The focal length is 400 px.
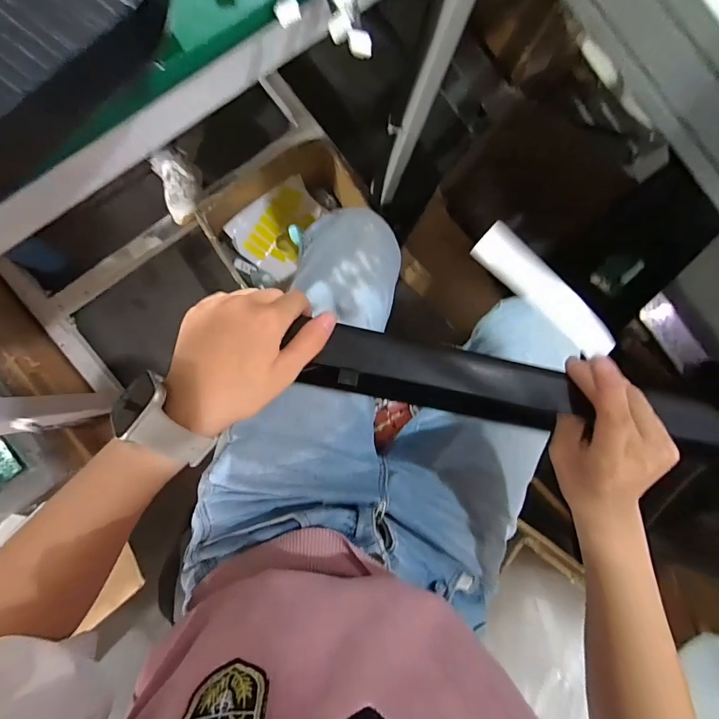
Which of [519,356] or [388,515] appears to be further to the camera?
[519,356]

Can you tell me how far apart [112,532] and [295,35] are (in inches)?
15.28

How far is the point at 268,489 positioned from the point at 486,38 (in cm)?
112.1

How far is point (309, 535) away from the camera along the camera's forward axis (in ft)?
1.236

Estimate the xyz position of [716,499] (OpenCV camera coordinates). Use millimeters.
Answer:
(842, 331, 948)

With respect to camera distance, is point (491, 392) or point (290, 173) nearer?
point (491, 392)

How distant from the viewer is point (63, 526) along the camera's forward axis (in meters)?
0.254

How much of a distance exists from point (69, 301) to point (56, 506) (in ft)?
2.777

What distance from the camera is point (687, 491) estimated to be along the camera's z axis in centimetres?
97.8

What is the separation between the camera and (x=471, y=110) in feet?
3.527

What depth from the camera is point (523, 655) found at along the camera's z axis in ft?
1.705

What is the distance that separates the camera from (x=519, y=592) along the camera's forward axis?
58.8 centimetres

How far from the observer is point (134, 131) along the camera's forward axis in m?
0.298

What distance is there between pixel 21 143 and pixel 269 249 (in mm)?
839

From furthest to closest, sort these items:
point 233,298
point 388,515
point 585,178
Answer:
point 585,178
point 388,515
point 233,298

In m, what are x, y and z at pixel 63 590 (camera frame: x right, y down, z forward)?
(-0.192, 0.150, 0.261)

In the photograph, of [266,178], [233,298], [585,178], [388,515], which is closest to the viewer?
[233,298]

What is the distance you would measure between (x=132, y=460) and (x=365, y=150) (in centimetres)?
102.4

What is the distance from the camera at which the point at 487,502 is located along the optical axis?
45.4 cm

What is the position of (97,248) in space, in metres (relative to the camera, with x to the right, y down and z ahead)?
(-0.695, -0.294, 1.062)

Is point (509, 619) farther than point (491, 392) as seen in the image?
Yes

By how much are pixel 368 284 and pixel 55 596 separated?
380 mm

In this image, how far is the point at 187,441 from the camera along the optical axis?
0.825ft
